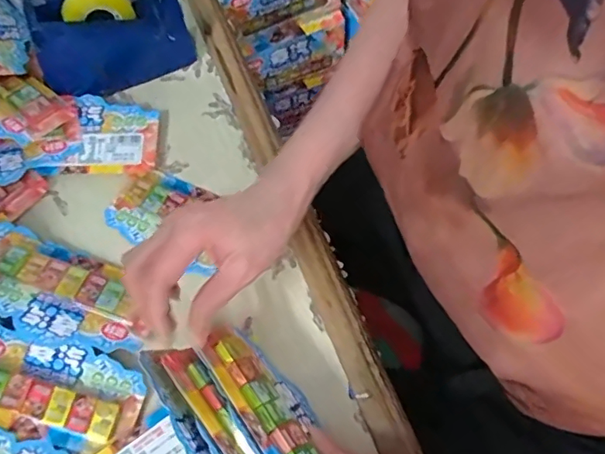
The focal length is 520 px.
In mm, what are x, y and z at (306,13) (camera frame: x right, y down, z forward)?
(4, -262, 663)

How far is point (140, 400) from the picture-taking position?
38.1cm

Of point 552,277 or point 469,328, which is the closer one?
point 552,277

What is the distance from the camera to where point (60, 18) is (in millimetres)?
442

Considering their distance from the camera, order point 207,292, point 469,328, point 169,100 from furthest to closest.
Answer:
1. point 169,100
2. point 207,292
3. point 469,328

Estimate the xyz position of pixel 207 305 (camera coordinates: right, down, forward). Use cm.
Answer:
(-6.0, 5.0, 32.8)

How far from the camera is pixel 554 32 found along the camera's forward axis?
7.61 inches

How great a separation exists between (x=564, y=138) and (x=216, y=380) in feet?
0.784

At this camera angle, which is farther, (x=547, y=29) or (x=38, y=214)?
(x=38, y=214)

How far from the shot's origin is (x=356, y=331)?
390mm

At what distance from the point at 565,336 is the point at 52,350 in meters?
0.344

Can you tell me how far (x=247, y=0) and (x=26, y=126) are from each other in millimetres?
294

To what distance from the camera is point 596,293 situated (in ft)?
0.718

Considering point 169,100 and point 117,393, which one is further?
point 169,100

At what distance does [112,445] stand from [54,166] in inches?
9.74

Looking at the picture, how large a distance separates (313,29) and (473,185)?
0.495m

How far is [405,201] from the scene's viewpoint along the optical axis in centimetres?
31.2

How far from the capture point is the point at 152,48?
486 mm

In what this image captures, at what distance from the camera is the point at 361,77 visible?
373 millimetres

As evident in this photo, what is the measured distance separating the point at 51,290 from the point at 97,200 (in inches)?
3.71

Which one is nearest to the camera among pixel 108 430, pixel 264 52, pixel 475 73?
pixel 475 73

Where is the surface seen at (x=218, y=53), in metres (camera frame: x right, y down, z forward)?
(-0.080, -0.162, 0.499)

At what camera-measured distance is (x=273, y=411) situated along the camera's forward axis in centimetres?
32.8
